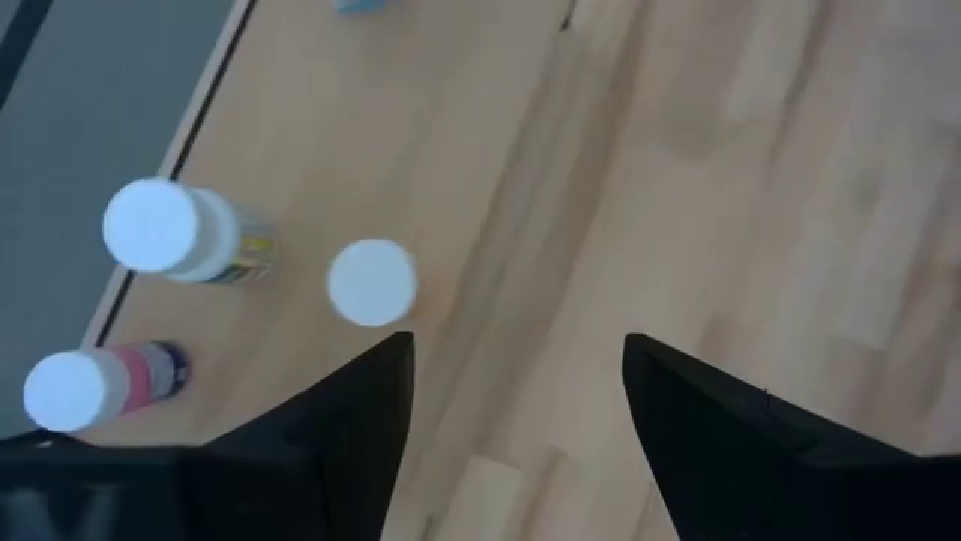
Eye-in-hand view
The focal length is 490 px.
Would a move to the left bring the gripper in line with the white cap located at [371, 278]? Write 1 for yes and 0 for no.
1
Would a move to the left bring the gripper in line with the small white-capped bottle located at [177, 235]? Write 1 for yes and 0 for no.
1
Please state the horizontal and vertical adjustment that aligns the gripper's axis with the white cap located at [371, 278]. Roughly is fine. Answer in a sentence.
Move 68 millimetres left and 31 millimetres down.
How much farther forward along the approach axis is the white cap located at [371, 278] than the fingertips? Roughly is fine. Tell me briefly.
About 137 millimetres along the axis.
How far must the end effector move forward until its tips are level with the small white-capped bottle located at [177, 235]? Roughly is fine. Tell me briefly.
Estimated 113 millimetres.
